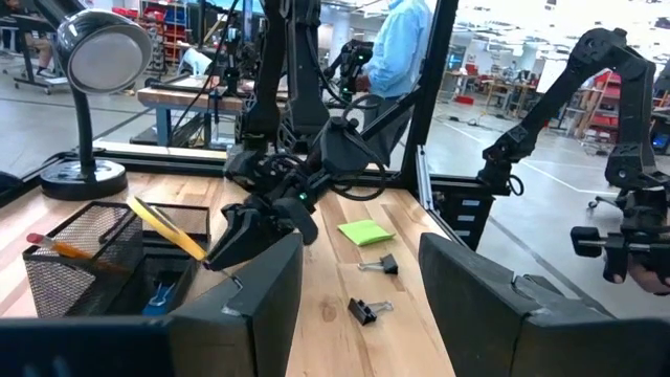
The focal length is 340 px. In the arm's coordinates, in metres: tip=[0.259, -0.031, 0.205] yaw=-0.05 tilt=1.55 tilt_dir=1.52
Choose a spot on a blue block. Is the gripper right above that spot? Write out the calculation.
Blue block: at (162, 298)
Where the gripper would land: below the image
Offset right in the image ≈ -0.181 m
Offset up in the image ≈ 0.214 m
Image right, in the arm's axes = (cos(yaw), sin(yaw)) = (cos(-0.05), sin(-0.05)) = (0.999, -0.050)
Image up, in the arm's axes = (-sin(yaw), cos(yaw)) = (0.050, 0.999)
Move = offset right × image right + offset up × image up = -0.181 × (0.999, -0.050) + 0.214 × (0.050, 0.999) = (-0.170, 0.223) m
Target = tip + move = (0.259, -0.031) + (-0.170, 0.223) = (0.089, 0.192) m
Length of the move = √((-0.170)² + 0.223²) = 0.280 m
Lined up (within 0.02 m)? 0.280 ≥ 0.02, so no
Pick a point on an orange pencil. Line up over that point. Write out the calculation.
Orange pencil: at (63, 249)
Where the gripper would land: below the image
Offset right in the image ≈ -0.236 m
Offset up in the image ≈ 0.159 m
Image right, in the arm's axes = (cos(yaw), sin(yaw)) = (cos(-0.05), sin(-0.05)) = (0.999, -0.050)
Image up, in the arm's axes = (-sin(yaw), cos(yaw)) = (0.050, 0.999)
Move = offset right × image right + offset up × image up = -0.236 × (0.999, -0.050) + 0.159 × (0.050, 0.999) = (-0.228, 0.171) m
Target = tip + move = (0.259, -0.031) + (-0.228, 0.171) = (0.031, 0.140) m
Length of the move = √((-0.228)² + 0.171²) = 0.285 m
Already lined up (within 0.02 m)? 0.285 ≥ 0.02, so no
